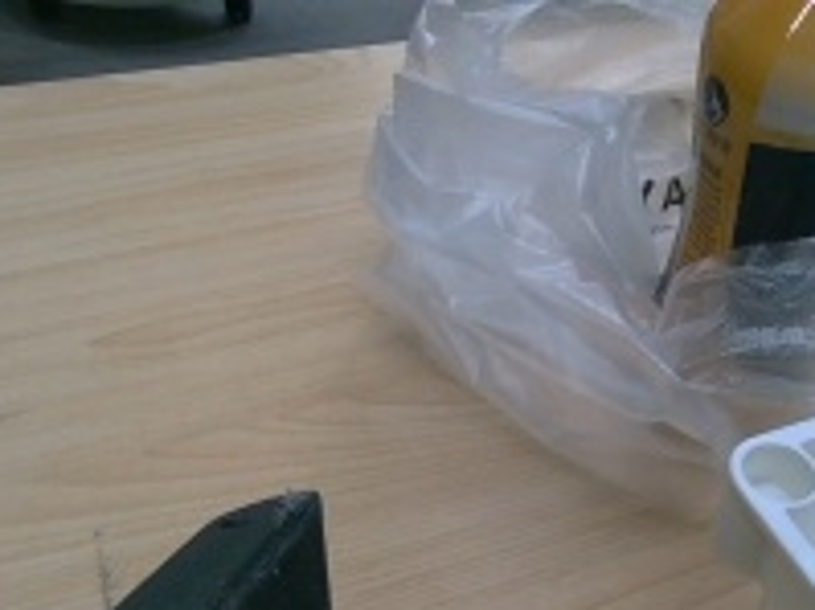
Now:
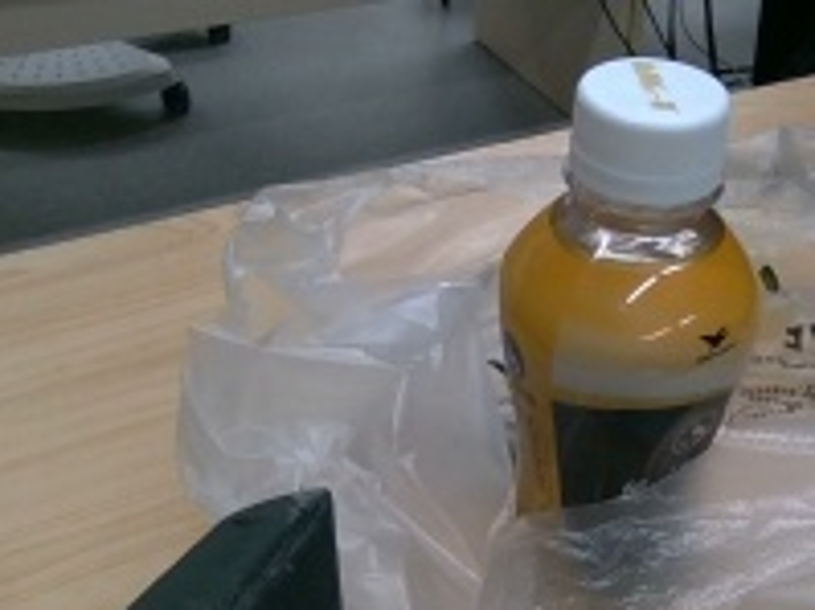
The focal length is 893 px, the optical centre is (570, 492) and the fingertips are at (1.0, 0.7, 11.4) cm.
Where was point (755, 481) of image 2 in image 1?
out of view
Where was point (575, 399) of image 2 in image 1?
[773, 141]
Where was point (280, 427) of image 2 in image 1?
[470, 177]
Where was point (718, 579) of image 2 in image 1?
out of view
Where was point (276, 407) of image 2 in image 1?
[469, 156]
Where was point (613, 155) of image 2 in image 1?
out of view
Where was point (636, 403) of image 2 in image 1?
out of view
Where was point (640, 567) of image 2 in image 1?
out of view
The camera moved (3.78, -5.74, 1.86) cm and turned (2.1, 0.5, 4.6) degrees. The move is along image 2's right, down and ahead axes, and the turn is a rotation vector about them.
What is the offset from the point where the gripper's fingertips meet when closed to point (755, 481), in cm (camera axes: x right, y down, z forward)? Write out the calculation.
In image 1: out of view, so can't triangulate
Depth ≈ 19.2 cm
Right of the camera = (x - centre x) × depth / focal length = (755 - 570) × 19.2 / 893 = 4.0 cm
Down from the camera = (y - centre y) × depth / focal length = (481 - 492) × 19.2 / 893 = -0.2 cm
From the fingertips = (right, down, depth) - fingertips = (4.0, -0.2, 19.2) - (1.0, 0.7, 11.4) = (3.0, -0.9, 7.8) cm
Between the fingers? no
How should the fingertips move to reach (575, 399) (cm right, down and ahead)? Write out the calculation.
In image 1: (773, 141)
Lens distortion: small
With the camera's turn undone = (773, 141) rotated by (-2.1, -0.5, -4.6) degrees = (735, 164)
Shift in y = 164 - 399 = -235 px
Pixels from centre = 164 - 492 = -328 px
Depth = (focal length × move down - pixels from centre × move ahead) / shift = (893 × (-5.74) - (-328) × 1.86) / (-235) = (-5125.82 - (-610.08)) / (-235) = -4515.74 / (-235) = 19.2 cm
Right of the camera = (x - centre x) × depth / focal length = (575 - 570) × 19.2 / 893 = 0.1 cm
Down from the camera = (y - centre y) × depth / focal length = (399 - 492) × 19.2 / 893 = -2.0 cm
From the fingertips = (right, down, depth) - fingertips = (0.1, -2.0, 19.2) - (1.0, 0.7, 11.4) = (-0.9, -2.7, 7.8) cm
Between the fingers? no
